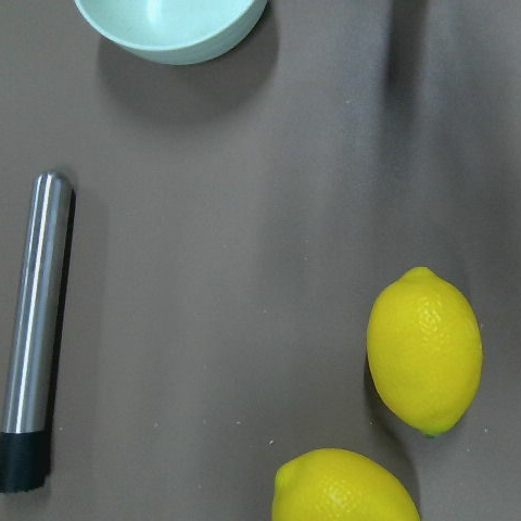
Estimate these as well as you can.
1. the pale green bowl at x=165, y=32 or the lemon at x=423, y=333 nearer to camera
the lemon
